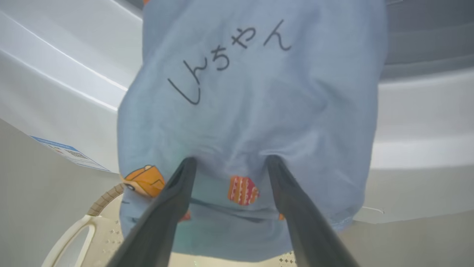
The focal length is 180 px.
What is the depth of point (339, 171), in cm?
9.2
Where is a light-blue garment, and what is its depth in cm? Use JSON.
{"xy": [279, 99], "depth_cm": 7.5}
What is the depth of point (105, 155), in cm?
23.8
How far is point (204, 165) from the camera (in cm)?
9.0
